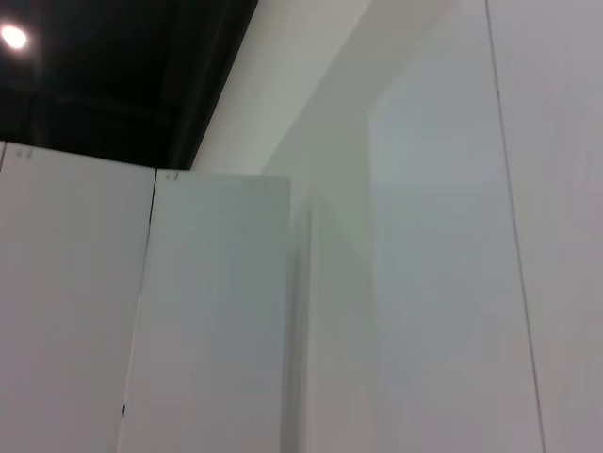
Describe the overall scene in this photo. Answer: The view looks upward at tall, plain white or pale grey panels with thin dark seams between them. A dark ceiling with a bright round light shows in the upper left. No people can be seen.
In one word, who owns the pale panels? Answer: Unknown
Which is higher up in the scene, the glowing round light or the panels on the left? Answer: The glowing round light
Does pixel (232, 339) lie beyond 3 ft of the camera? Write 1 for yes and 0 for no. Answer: 1
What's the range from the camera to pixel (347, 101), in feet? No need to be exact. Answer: 4 ft
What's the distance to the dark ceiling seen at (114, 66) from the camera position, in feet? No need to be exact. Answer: 11 ft
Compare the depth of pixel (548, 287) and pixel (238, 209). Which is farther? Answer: Pixel (238, 209)
